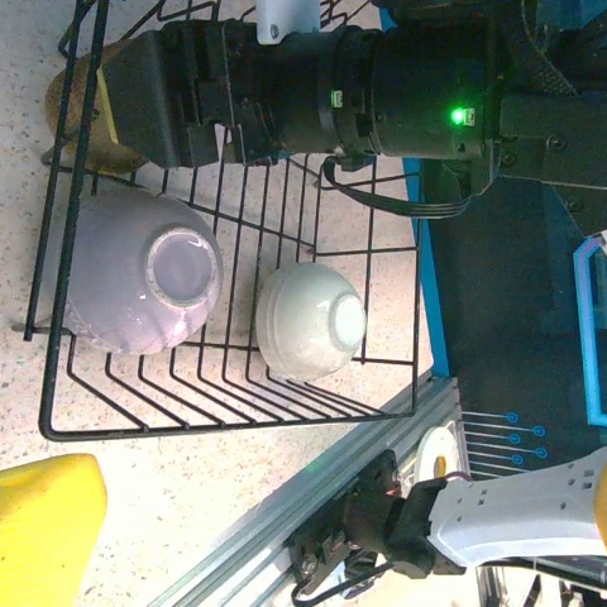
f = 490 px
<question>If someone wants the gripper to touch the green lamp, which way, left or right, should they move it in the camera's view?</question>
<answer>right</answer>
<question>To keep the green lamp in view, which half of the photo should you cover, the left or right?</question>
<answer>left</answer>
